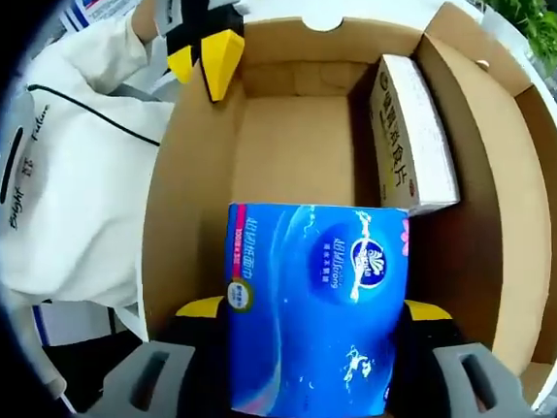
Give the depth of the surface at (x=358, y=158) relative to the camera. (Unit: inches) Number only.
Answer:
6.2
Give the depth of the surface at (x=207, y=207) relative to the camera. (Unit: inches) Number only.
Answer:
5.2
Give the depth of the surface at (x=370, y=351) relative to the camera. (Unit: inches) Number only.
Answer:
2.9
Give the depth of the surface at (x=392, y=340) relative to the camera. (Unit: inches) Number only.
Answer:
2.9
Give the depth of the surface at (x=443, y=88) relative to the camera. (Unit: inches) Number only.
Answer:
3.1
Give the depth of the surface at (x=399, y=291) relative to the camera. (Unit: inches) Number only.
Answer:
3.2
